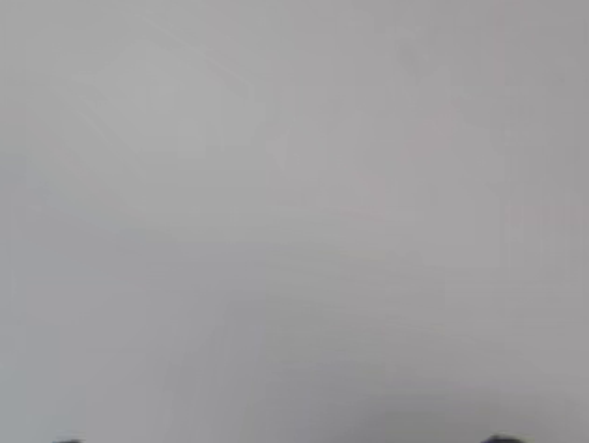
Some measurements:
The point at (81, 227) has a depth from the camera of 345 mm.
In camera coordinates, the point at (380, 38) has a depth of 342 mm.
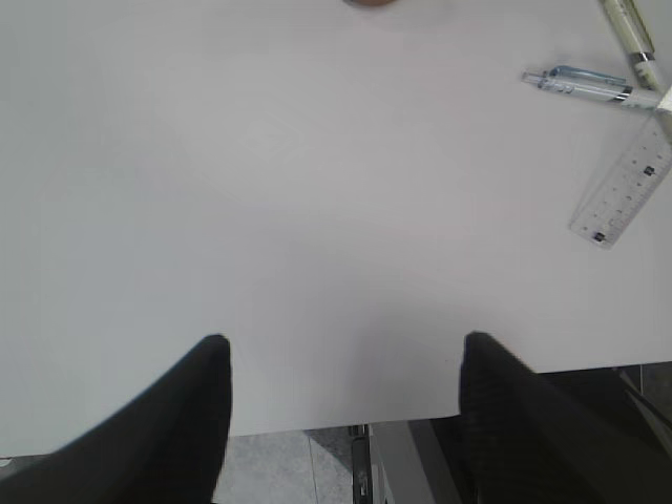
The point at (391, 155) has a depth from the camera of 340 mm.
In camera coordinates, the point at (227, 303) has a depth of 349 mm.
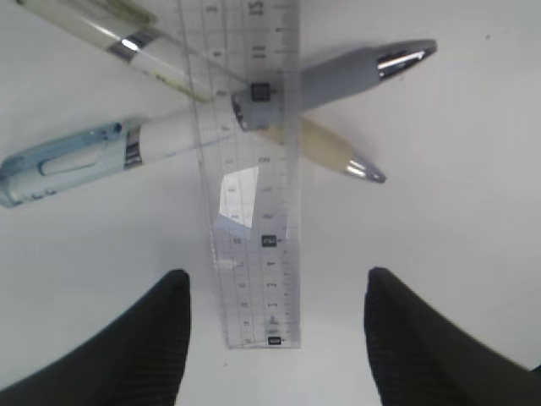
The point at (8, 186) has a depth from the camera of 132 mm.
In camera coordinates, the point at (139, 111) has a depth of 134 mm.
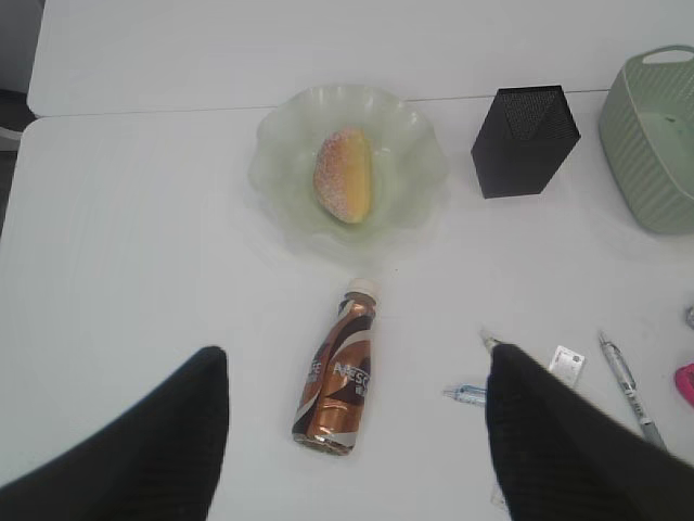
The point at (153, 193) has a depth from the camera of 619 mm.
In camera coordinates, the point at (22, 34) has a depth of 1304 mm.
